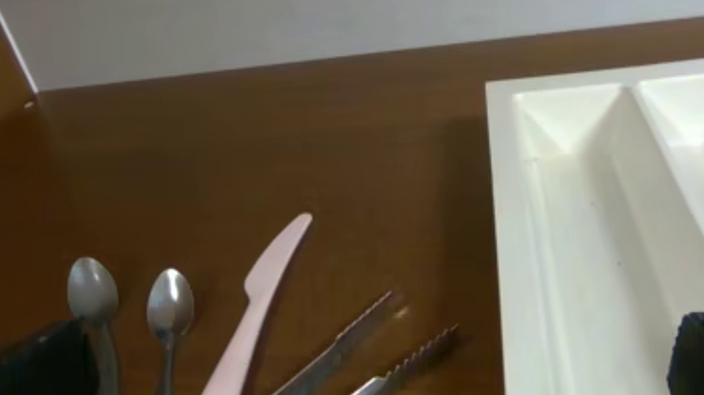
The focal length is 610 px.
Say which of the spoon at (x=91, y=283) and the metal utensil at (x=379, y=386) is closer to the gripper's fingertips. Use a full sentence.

Between the metal utensil at (x=379, y=386) and the spoon at (x=91, y=283), the end-of-arm tool is nearest to the metal utensil.

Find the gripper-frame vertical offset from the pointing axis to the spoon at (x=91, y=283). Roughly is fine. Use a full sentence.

In the gripper frame, the vertical correction needed to align with the spoon at (x=91, y=283) is 7in down.

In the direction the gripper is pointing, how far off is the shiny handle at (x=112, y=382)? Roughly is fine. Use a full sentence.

Measured along the approach axis, the fingertips are short of the shiny handle at (x=112, y=382) by 6in.

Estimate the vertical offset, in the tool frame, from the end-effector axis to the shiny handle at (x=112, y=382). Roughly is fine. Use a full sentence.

The TCP, moving up or down in the gripper frame to center on the shiny handle at (x=112, y=382), needs to go 7in down.

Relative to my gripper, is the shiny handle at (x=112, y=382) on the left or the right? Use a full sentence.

In this image, the shiny handle at (x=112, y=382) sits on the gripper's left.

